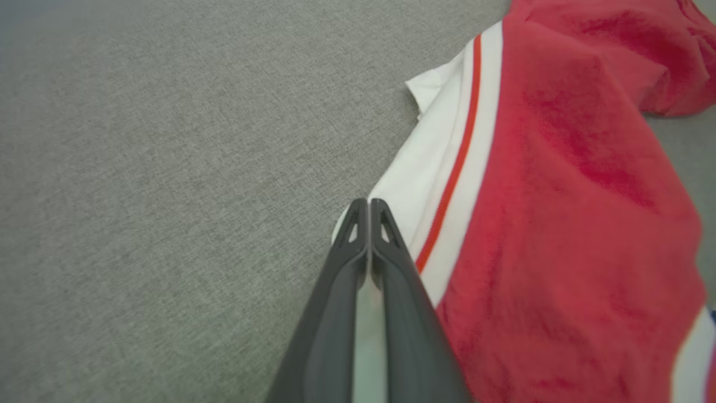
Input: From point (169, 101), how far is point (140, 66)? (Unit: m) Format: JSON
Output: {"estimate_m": 0.039}
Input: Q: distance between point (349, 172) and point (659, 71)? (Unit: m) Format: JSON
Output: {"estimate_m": 0.172}
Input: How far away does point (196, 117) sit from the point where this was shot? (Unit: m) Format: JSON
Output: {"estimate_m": 0.138}
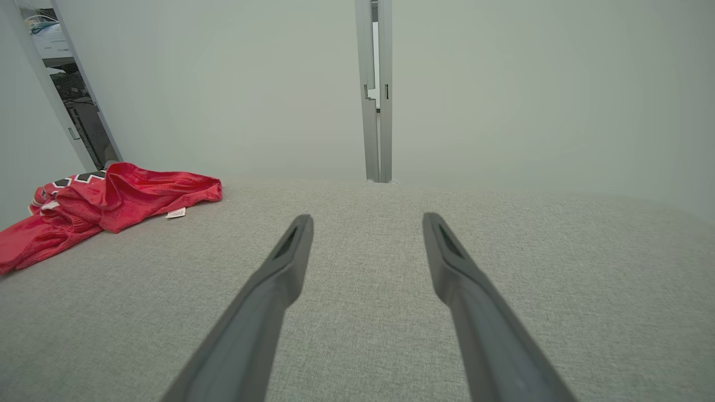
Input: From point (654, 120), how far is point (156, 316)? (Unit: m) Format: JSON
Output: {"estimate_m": 0.949}
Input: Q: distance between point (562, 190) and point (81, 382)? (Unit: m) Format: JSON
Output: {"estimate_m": 0.911}
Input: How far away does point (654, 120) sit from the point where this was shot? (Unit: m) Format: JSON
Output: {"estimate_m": 0.575}
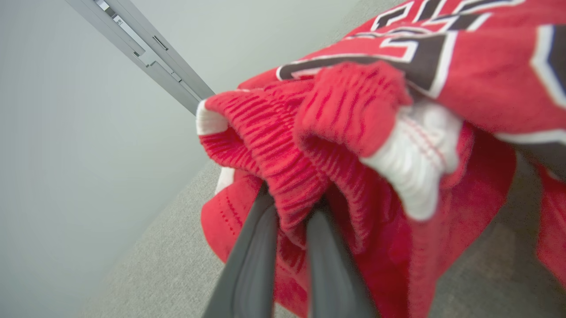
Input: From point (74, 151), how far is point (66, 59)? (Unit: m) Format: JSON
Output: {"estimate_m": 0.182}
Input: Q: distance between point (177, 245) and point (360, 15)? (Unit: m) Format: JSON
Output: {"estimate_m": 0.446}
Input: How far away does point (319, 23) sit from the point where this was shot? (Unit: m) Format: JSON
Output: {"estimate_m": 0.660}
